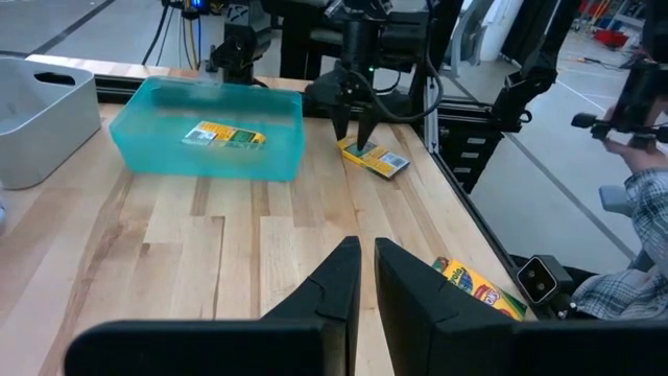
Prompt: How far is the spot at <20, 120> from where the picture was taken? (Unit: cm) Don't use digits.
Response: fifty-one centimetres

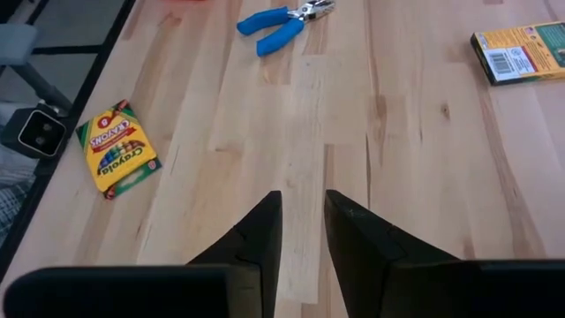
Prompt: How far is the spot at <355, 149> from where the picture was taken? (Unit: cm) Don't use digits.
Response: thirty-one centimetres

